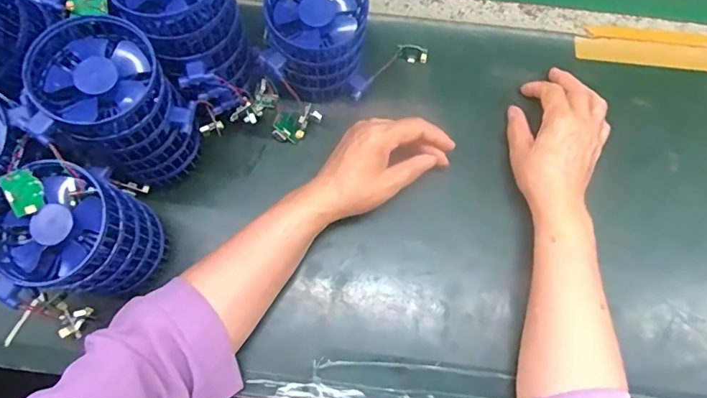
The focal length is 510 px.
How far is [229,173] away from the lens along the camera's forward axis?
507 mm

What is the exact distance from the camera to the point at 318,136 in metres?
0.51

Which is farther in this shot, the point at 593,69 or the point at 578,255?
the point at 593,69

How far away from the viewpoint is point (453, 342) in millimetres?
459

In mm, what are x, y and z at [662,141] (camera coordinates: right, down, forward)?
(311, -58, 515)

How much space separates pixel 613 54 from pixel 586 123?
123 millimetres

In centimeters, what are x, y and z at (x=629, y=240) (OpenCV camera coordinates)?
(26.8, 4.0, 49.6)

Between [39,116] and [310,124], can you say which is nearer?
[39,116]

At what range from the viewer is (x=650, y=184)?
50.5 cm

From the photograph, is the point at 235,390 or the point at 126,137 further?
the point at 235,390

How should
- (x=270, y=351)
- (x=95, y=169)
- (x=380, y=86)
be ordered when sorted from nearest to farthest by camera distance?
(x=95, y=169), (x=270, y=351), (x=380, y=86)

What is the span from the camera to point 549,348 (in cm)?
41.7

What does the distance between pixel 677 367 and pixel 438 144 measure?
0.29 metres

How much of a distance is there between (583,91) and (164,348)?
17.13 inches

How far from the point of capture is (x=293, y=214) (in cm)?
44.2

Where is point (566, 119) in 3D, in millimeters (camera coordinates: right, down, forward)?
(189, -70, 453)

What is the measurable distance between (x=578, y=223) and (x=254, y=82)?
325 millimetres

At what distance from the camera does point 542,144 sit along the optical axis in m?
0.46

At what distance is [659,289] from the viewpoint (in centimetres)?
48.4

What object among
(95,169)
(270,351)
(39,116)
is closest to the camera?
(39,116)

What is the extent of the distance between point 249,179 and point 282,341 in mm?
160

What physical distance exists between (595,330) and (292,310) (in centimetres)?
26.0

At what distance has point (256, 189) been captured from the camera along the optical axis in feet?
1.67
